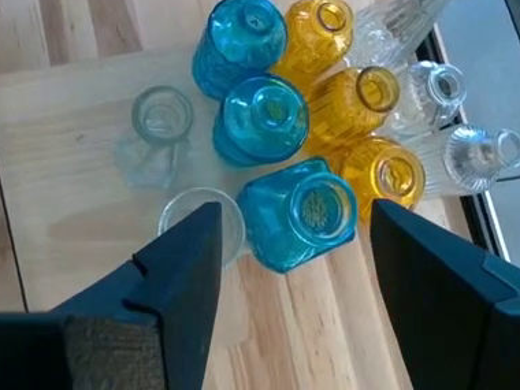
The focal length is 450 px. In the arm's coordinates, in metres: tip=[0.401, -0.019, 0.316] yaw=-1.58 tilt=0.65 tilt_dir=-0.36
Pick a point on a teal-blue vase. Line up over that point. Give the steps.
Teal-blue vase: at (297, 204)
Where the gripper would land: (178, 246)
Error right in the picture ≈ 0.056 m
Error up in the picture ≈ 0.023 m
Picture right, in the arm's axes = (cos(yaw), sin(yaw)) = (cos(-1.58), sin(-1.58)) = (-0.009, -1.000)
Picture up, in the arm's axes = (-sin(yaw), cos(yaw)) = (1.000, -0.009)
Move = error right × picture right + error up × picture up = 0.056 × (-0.009, -1.000) + 0.023 × (1.000, -0.009) = (0.022, -0.056) m
New position = tip + move = (0.401, -0.019) + (0.022, -0.056) = (0.423, -0.075) m
Distance to move = √(0.022² + (-0.056)²) = 0.060 m
Lined up already (within 0.02 m)? 0.060 ≥ 0.02, so no
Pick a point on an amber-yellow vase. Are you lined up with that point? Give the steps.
Amber-yellow vase: at (319, 18)
Where the gripper would land: (178, 246)
Error right in the picture ≈ 0.087 m
Error up in the picture ≈ 0.170 m
Picture right, in the arm's axes = (cos(yaw), sin(yaw)) = (cos(-1.58), sin(-1.58)) = (-0.009, -1.000)
Picture up, in the arm's axes = (-sin(yaw), cos(yaw)) = (1.000, -0.009)
Move = error right × picture right + error up × picture up = 0.087 × (-0.009, -1.000) + 0.170 × (1.000, -0.009) = (0.169, -0.089) m
New position = tip + move = (0.401, -0.019) + (0.169, -0.089) = (0.570, -0.108) m
Distance to move = √(0.169² + (-0.089)²) = 0.191 m
Lined up (within 0.02 m)? 0.191 ≥ 0.02, so no
